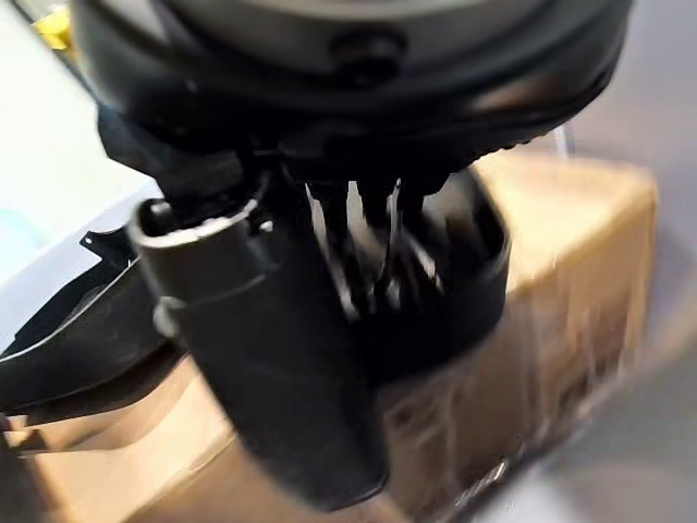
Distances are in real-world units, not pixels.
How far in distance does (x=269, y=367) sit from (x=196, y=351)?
14 mm

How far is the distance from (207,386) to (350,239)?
53 millimetres

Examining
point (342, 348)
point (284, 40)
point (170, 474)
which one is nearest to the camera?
point (284, 40)

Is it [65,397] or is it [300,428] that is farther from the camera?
[65,397]

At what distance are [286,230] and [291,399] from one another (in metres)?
0.04

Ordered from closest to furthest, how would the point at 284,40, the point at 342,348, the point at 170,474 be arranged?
1. the point at 284,40
2. the point at 342,348
3. the point at 170,474

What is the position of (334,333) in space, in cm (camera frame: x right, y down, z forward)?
(-0.3, 1.4, 7.1)

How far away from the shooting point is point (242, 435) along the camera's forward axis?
0.239 ft

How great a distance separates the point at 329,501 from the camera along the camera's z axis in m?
0.09

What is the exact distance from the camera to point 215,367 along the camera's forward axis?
0.06m

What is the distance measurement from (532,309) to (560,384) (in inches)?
2.37

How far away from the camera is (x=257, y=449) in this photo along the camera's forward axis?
75 mm

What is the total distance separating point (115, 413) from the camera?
0.15 m

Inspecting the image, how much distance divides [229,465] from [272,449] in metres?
0.06

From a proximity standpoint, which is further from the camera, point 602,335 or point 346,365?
point 602,335

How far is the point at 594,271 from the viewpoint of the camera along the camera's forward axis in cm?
13.1

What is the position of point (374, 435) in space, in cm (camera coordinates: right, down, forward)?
(0.7, 4.2, 8.4)

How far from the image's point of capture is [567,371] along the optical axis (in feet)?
0.52

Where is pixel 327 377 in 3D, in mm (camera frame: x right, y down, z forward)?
(-4, 23, 71)

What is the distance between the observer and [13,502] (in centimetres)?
12.6

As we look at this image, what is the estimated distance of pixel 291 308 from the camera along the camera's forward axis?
0.06 metres

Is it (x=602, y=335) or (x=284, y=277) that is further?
(x=602, y=335)

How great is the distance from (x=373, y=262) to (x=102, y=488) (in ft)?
0.45
